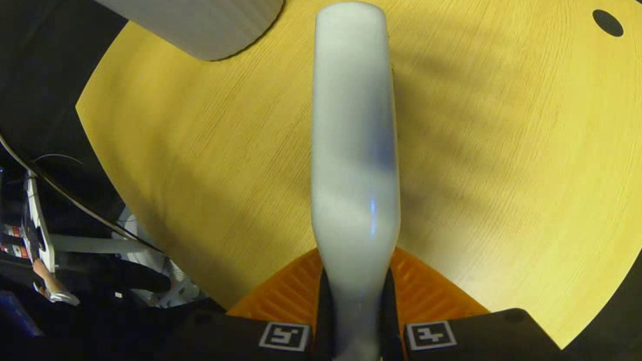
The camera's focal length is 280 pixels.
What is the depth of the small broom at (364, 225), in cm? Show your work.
Real size ≈ 3.0 cm
Endpoints: (312, 225), (399, 225)
Size in the image = 399 - 312 = 87 px
Distance = focal length · real size / size in the image = 280 · 3.0 / 87 = 9.7 cm
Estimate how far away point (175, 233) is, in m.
0.23
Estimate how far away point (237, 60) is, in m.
0.25
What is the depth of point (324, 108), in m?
0.10
